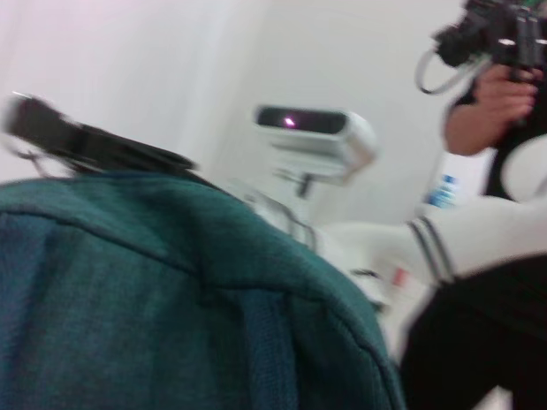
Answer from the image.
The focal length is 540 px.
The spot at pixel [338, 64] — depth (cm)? Its depth is about 118.4 cm.
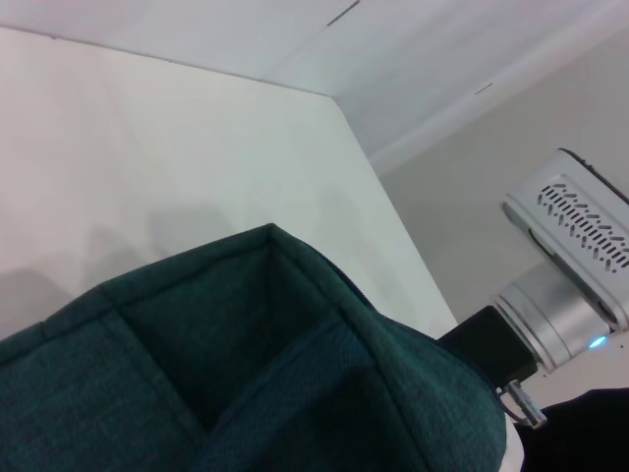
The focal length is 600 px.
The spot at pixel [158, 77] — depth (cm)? Its depth is about 53.4 cm.
